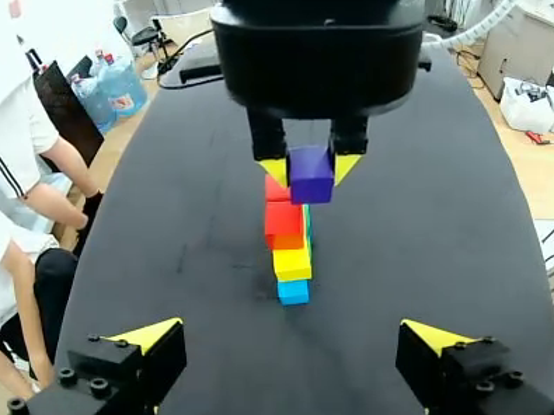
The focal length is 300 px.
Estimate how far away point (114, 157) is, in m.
1.645
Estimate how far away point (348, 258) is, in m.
0.338
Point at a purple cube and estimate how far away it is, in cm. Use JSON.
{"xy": [312, 181], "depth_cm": 20.7}
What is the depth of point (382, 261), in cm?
33.1
